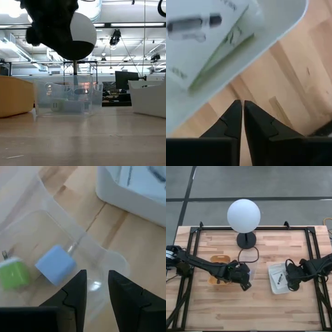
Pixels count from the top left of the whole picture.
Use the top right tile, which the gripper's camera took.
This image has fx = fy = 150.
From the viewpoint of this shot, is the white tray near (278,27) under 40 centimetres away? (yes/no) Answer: yes
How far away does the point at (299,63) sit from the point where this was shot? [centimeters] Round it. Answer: Roughly 23 centimetres.
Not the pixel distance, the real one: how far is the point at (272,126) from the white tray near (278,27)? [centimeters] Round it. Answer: It comes to 17 centimetres.
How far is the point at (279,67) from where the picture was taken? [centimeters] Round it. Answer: Somewhere near 22 centimetres.
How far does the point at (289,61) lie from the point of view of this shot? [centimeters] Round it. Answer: I'd say 23 centimetres.
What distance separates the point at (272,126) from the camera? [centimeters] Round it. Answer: The depth is 7 centimetres.
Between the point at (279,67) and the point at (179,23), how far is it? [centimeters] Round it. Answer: The distance is about 14 centimetres.
